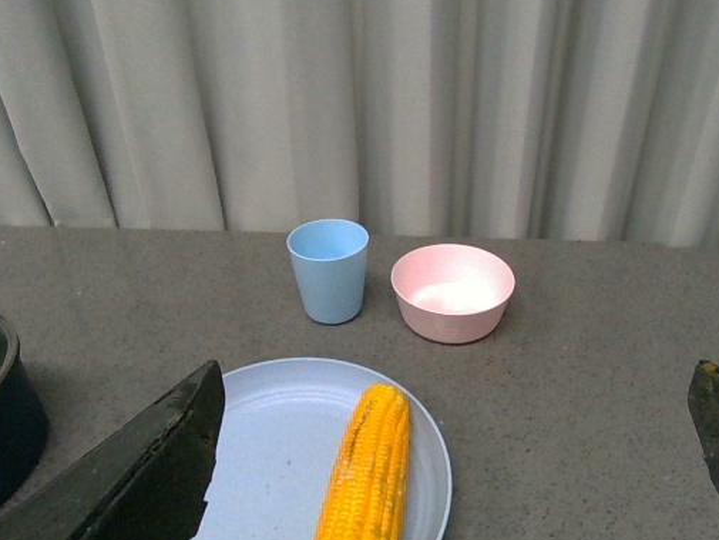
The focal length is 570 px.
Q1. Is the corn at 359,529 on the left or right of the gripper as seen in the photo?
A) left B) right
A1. A)

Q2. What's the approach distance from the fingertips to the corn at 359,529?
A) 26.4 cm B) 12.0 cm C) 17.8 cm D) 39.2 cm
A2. B)

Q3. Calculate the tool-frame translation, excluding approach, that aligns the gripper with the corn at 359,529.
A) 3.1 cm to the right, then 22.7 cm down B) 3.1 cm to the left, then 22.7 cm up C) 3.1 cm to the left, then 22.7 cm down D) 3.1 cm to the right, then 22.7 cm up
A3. C)

